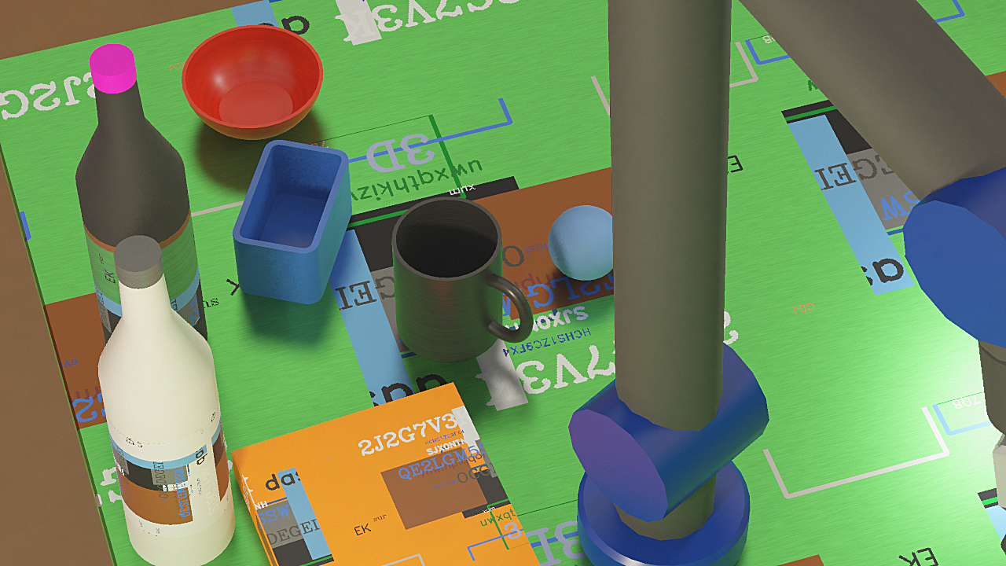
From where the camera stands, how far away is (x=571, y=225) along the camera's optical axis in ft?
7.034

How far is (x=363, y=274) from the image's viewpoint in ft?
7.169

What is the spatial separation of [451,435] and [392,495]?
67 mm

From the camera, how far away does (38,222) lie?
7.283ft

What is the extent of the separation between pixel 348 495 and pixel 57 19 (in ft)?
4.744

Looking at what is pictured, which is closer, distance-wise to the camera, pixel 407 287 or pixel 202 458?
pixel 202 458

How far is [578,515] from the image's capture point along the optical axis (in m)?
2.015

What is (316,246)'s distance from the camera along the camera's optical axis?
2.125 metres

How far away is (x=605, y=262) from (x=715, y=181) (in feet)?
1.382

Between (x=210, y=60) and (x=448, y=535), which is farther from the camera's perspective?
(x=210, y=60)

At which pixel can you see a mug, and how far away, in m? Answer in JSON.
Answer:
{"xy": [456, 303], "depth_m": 2.077}

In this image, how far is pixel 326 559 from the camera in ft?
6.527

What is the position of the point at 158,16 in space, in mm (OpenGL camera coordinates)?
(-400, 310, -3336)

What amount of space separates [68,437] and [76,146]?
2.437 feet

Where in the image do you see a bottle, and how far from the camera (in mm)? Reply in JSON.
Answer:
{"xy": [164, 420], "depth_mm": 1881}

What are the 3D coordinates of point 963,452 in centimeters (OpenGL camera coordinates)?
(33.3, -12.2, -207.7)

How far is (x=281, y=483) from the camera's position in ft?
6.660

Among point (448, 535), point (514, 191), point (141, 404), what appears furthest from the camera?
point (514, 191)

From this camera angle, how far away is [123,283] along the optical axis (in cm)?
181.2
